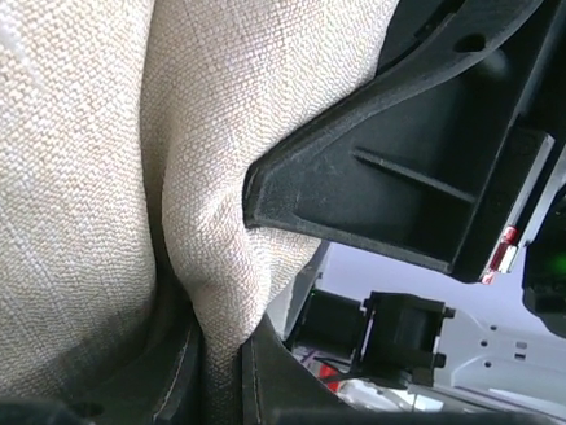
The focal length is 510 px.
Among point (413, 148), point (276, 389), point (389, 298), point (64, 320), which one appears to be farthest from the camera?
point (389, 298)

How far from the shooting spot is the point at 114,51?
0.327 feet

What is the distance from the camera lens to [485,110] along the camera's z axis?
6.25 inches

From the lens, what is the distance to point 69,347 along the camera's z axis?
112 millimetres

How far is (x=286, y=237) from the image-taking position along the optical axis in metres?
0.134

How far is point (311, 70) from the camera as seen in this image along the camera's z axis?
0.120m

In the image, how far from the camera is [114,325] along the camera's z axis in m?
0.124

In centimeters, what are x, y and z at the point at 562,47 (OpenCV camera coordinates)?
(8.5, -5.0, 16.4)

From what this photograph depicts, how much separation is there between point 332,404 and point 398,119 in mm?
91

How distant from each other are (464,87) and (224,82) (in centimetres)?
8.2

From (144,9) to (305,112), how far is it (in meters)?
0.043

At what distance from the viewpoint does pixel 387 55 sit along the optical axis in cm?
15.3

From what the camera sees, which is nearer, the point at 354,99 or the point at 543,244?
the point at 354,99

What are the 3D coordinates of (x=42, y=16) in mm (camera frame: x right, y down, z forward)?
(-39, -32, 81)

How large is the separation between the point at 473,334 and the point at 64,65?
451 millimetres

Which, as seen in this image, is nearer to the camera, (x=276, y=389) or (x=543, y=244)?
(x=276, y=389)

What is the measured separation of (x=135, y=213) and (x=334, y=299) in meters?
0.411

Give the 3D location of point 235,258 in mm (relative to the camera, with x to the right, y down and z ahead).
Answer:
(-11, 10, 114)

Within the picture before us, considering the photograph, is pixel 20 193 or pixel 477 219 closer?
pixel 20 193

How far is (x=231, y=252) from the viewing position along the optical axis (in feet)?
0.372

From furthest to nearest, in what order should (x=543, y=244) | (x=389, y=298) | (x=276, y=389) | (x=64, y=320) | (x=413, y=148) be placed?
(x=389, y=298) > (x=543, y=244) > (x=413, y=148) > (x=64, y=320) > (x=276, y=389)

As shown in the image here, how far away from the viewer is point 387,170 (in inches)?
5.69

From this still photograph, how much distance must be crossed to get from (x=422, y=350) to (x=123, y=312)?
1.279ft
